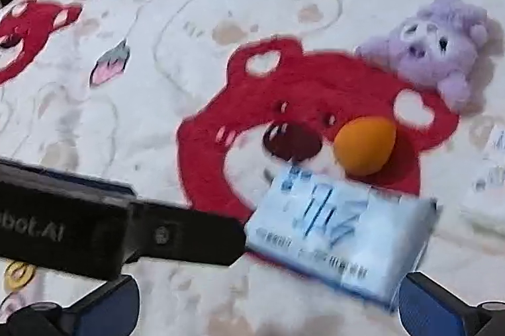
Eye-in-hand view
1. More than 2 centimetres wide: is that true of the orange sponge egg @ [364, 143]?
Yes
2. Distance of the bear-print blanket @ [89, 86] from the lens?
Approximately 55.8 centimetres
